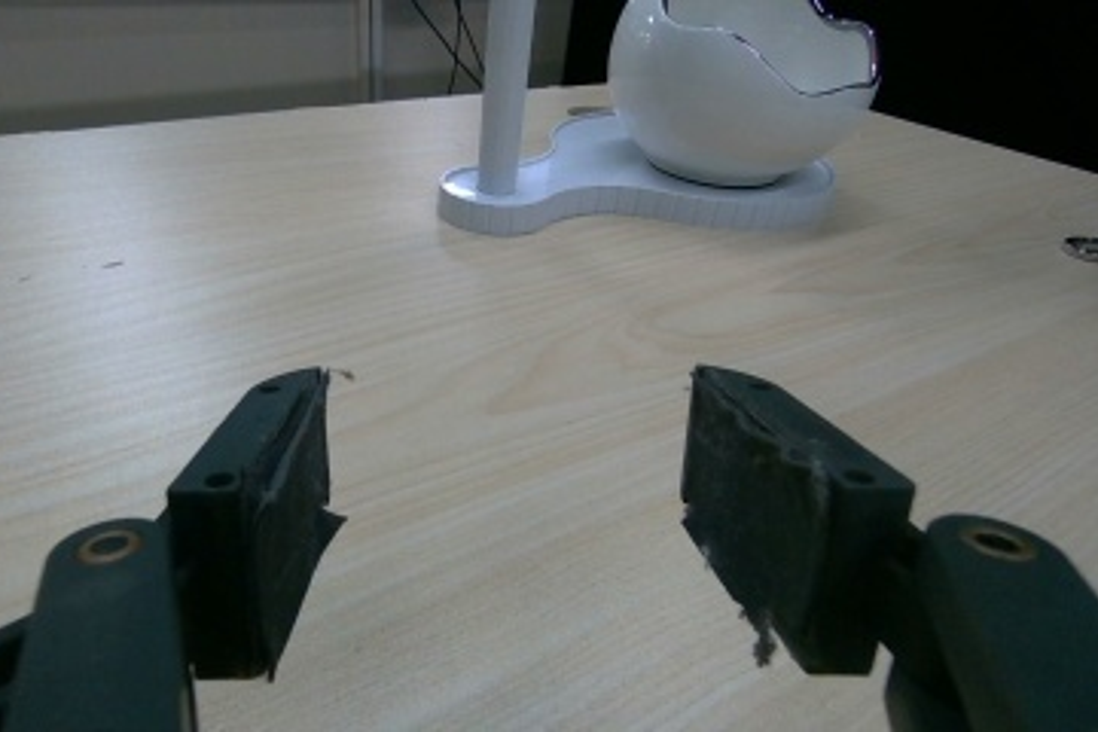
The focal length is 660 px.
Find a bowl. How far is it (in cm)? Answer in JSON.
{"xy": [742, 74], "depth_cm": 30.0}
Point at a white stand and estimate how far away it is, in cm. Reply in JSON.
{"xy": [593, 175], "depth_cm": 35.8}
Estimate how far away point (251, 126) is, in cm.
44.6
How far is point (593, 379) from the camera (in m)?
0.231
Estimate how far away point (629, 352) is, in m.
0.247
